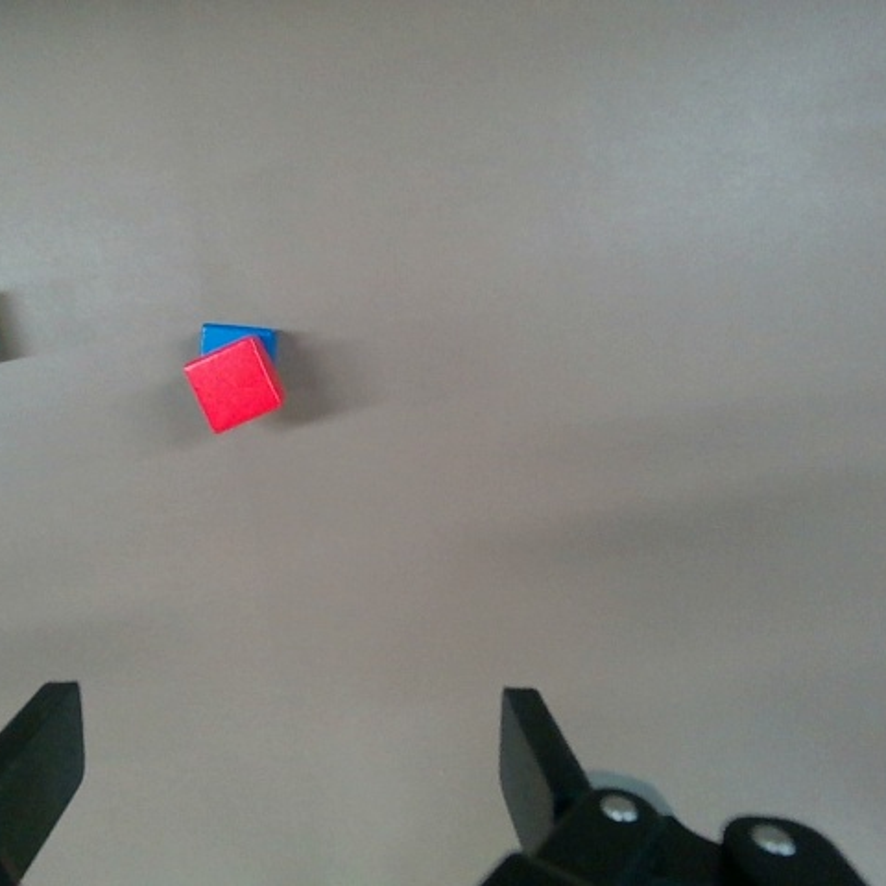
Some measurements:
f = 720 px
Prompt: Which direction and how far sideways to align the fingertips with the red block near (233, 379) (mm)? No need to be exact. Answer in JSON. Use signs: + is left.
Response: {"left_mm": 59}

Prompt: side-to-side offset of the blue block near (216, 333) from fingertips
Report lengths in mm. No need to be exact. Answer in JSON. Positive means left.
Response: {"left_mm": 78}

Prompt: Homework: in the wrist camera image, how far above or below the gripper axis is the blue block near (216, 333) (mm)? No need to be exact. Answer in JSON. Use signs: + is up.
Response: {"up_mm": 99}

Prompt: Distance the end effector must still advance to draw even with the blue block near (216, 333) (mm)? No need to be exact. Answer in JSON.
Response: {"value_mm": 358}

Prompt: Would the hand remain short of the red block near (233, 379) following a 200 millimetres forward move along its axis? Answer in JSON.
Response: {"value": true}

